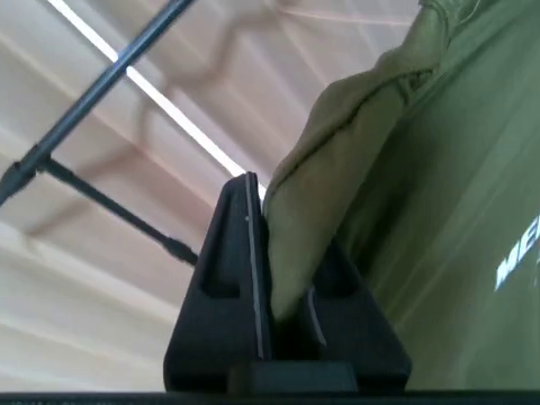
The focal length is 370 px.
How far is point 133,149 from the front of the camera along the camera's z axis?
2.437 feet

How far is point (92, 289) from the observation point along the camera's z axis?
2.922 feet

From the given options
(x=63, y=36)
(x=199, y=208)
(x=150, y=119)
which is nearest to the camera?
(x=63, y=36)

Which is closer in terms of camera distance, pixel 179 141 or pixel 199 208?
pixel 179 141

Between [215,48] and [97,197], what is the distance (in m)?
0.346

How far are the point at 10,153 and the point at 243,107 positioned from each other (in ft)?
1.468

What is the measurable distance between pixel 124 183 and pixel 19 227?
0.222m

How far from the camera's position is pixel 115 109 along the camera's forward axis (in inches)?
25.62

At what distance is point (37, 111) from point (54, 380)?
2.727 feet

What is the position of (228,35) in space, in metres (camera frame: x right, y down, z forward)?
(-0.076, -0.305, 0.664)

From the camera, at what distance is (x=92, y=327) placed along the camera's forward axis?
94.9cm

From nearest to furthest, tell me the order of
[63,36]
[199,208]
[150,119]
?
[63,36] → [150,119] → [199,208]

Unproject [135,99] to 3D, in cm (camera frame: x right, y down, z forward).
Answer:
(-23.8, -18.2, 62.8)

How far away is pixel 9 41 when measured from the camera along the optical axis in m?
0.544

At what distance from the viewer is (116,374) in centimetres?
110.3

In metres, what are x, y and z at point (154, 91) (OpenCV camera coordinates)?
(-0.206, -0.198, 0.637)

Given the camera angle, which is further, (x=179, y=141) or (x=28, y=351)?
(x=28, y=351)

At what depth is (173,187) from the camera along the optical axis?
0.827 m

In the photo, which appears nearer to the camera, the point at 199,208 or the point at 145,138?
the point at 145,138

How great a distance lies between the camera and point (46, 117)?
2.026 ft

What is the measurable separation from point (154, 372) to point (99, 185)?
2.477 feet

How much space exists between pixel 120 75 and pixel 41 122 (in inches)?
10.09

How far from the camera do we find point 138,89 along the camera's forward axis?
62.2 cm
